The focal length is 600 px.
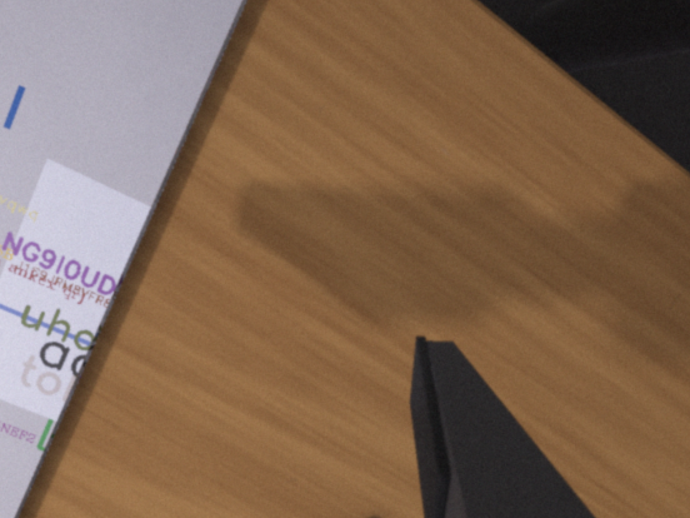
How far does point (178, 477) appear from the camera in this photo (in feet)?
0.73

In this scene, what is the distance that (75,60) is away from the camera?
0.588 feet

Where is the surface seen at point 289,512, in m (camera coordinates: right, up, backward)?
(-0.021, -0.098, -0.230)

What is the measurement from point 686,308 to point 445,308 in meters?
0.09

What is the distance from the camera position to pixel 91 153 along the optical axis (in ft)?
0.61

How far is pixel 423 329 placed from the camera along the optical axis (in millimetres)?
218

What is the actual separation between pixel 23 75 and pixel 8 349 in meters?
0.09

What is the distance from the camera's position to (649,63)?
2.752ft

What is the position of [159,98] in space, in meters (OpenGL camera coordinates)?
(-0.056, 0.049, -0.184)

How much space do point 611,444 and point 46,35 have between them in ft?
0.80

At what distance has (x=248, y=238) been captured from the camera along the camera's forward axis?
20.5 cm

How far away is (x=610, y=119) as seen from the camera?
208mm

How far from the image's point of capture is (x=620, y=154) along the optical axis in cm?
21.1

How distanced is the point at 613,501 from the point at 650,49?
47.2 cm

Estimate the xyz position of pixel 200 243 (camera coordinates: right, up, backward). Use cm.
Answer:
(-4.9, 0.5, -20.4)

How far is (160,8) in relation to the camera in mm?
178

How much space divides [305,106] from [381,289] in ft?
0.22
